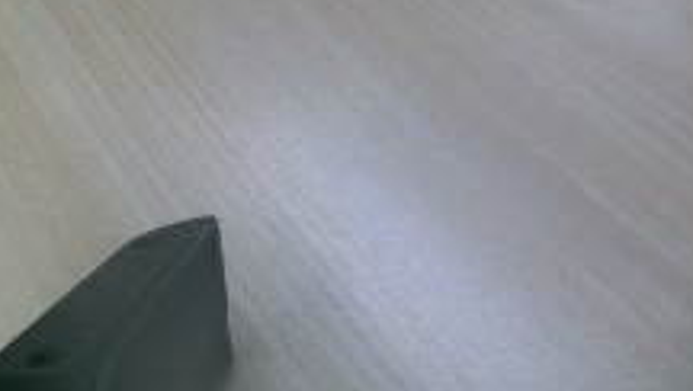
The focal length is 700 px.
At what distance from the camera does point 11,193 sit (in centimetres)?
12.7

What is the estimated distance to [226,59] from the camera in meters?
0.136

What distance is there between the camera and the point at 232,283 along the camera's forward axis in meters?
0.113

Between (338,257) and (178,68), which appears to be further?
(178,68)

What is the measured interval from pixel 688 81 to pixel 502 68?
0.034m

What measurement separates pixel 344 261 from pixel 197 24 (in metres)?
0.060

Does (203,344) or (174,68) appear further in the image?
(174,68)

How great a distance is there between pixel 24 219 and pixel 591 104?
99 mm

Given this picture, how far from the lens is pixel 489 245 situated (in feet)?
0.362

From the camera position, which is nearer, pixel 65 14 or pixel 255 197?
pixel 255 197

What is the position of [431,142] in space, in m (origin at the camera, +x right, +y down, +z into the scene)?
(0.015, -0.009, 0.121)

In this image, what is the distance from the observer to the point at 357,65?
13.2cm

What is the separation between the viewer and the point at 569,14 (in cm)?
13.2

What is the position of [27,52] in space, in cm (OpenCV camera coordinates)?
(-6.0, -2.7, 14.3)

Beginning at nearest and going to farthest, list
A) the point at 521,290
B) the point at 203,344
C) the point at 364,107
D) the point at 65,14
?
the point at 203,344 → the point at 521,290 → the point at 364,107 → the point at 65,14

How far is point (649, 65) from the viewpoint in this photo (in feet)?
0.406

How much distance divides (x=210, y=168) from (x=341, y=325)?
0.037 meters

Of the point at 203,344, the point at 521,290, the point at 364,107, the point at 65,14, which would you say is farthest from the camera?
the point at 65,14

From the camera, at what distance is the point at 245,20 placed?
14.1cm

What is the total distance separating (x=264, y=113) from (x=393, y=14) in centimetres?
3.2

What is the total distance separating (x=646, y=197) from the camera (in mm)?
111

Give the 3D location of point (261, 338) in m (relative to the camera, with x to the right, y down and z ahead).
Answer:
(-0.012, 0.022, 0.108)

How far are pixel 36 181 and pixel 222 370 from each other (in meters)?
0.050
